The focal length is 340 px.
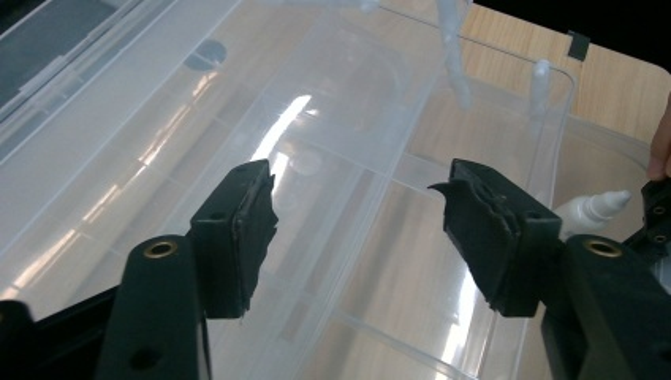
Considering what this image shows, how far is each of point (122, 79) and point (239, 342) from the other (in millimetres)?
305

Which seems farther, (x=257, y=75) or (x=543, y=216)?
(x=257, y=75)

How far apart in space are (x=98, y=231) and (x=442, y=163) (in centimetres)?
32.5

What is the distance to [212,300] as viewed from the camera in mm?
80

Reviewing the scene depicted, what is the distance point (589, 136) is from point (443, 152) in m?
0.17

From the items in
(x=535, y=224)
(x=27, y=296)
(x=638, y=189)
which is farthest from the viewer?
(x=638, y=189)

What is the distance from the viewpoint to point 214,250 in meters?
0.08

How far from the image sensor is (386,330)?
0.27 metres

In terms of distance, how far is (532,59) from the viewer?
41.3 cm

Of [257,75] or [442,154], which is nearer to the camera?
[442,154]

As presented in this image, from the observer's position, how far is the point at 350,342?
26.8 cm

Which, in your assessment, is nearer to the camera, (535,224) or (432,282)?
(535,224)

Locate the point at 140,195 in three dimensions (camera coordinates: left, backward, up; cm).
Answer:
(17.9, -31.4, -0.6)

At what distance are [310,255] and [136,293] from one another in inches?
9.51

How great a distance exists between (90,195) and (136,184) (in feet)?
0.13

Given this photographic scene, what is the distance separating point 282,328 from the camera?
271mm

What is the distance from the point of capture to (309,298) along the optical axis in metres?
0.28

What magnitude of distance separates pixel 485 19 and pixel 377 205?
0.31 meters

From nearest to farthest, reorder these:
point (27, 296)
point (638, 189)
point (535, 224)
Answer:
point (535, 224), point (27, 296), point (638, 189)

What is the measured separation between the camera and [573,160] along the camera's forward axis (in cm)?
35.4

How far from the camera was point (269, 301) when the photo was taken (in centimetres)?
28.0

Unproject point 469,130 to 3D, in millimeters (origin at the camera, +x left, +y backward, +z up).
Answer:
(-145, -365, 63)

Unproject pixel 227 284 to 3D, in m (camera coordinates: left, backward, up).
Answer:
(0.025, -0.079, -0.022)
